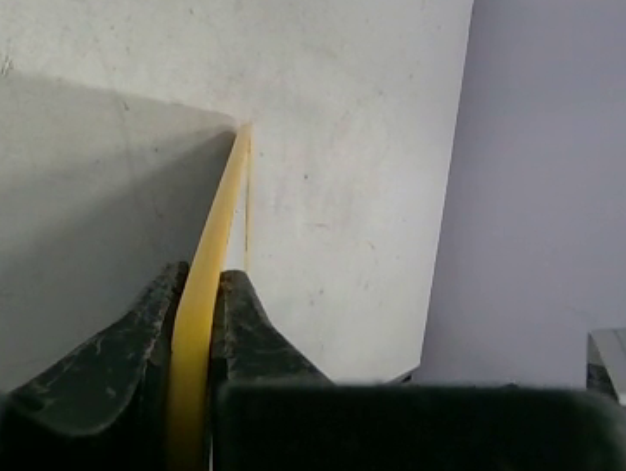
The depth of the point at column 106, row 212 is 28.5 cm.
Seen from the camera, of the point at column 369, row 341 and the point at column 208, row 201 the further one is the point at column 369, row 341.
Measured from the camera, the point at column 535, row 97 is 82.0 cm away.
In the comparison between the point at column 196, row 227 and the point at column 623, row 85, the closer to the camera is the point at column 196, row 227.
Between the point at column 300, row 35 and the point at column 196, row 227, the distance is 15.0 cm.
